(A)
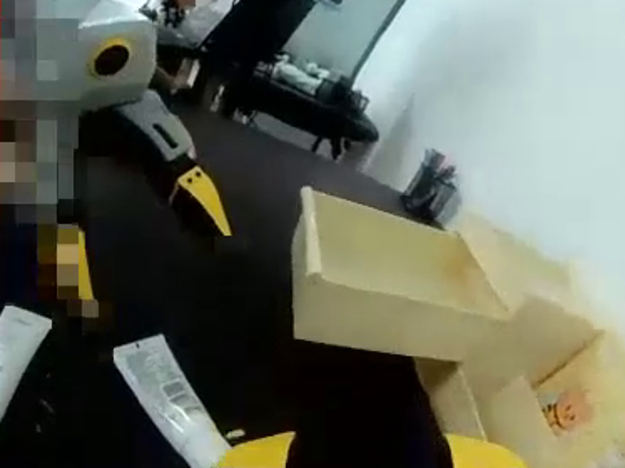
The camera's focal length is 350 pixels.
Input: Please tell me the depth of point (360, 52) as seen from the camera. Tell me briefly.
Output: 89.3 inches, roughly.
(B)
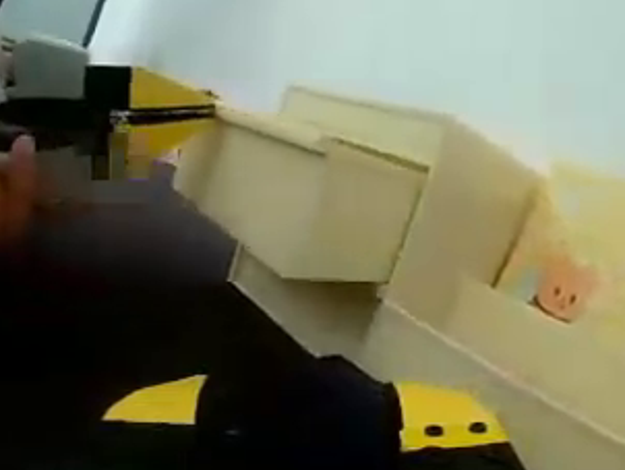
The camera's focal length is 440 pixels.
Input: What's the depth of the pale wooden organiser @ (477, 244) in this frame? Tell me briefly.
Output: Close to 9.8 inches.
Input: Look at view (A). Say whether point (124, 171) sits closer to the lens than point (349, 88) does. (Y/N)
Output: Y.
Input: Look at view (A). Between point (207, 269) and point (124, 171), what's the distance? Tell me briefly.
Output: Close to 7.5 inches.
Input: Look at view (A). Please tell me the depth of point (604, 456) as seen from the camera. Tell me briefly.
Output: 6.9 inches.
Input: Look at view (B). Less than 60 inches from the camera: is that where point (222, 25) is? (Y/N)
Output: Y.
